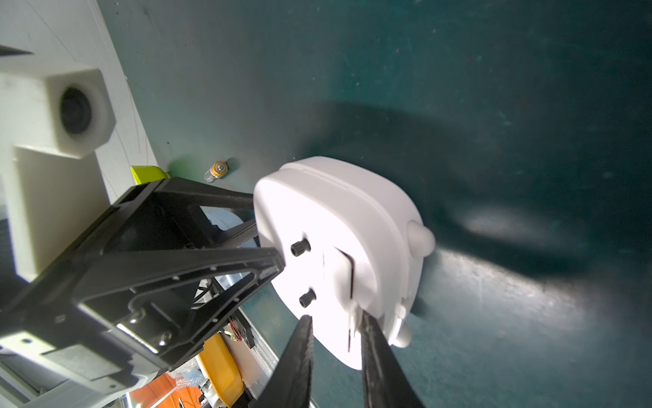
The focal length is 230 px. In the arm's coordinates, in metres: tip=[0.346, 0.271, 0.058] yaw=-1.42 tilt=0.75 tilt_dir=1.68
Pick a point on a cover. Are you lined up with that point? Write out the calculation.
Cover: pixel (339, 275)
Going straight down, the gripper lands at: (351, 310)
Error right in the image ≈ -0.008 m
Error up in the image ≈ 0.014 m
Image right, in the arm's axes = (cos(yaw), sin(yaw)) = (cos(-1.42), sin(-1.42)) = (0.150, -0.989)
Image up, in the arm's axes = (-sin(yaw), cos(yaw)) = (0.989, 0.150)
Move = error right * image right + error up * image up = -0.008 * (0.150, -0.989) + 0.014 * (0.989, 0.150) = (0.013, 0.010) m
Goal = tip + move = (0.346, 0.271) + (0.013, 0.010) = (0.359, 0.281) m
Distance to move = sqrt(0.013^2 + 0.010^2) = 0.016 m
Lined up (within 0.02 m)? 0.016 < 0.02, so yes
